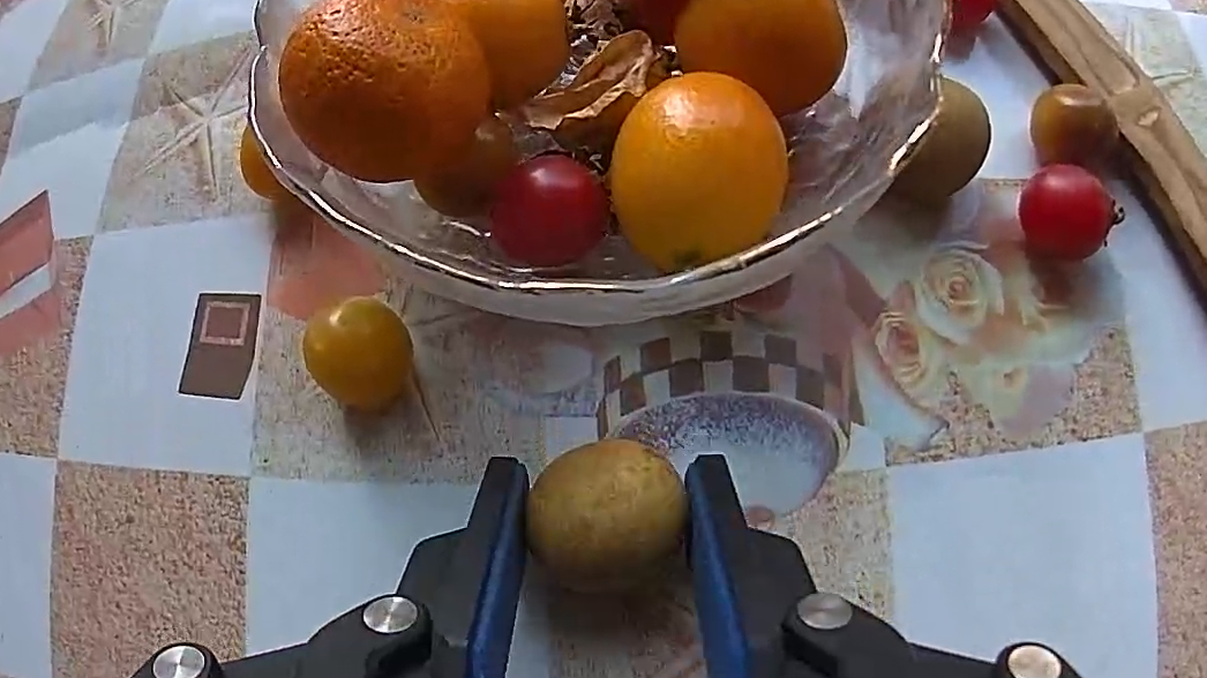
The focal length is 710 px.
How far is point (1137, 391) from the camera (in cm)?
12.7
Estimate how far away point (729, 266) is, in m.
0.096
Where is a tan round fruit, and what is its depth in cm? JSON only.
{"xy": [604, 526], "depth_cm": 10.6}
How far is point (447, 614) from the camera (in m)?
0.080
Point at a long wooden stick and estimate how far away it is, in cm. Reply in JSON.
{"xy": [1052, 22], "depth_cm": 14.9}
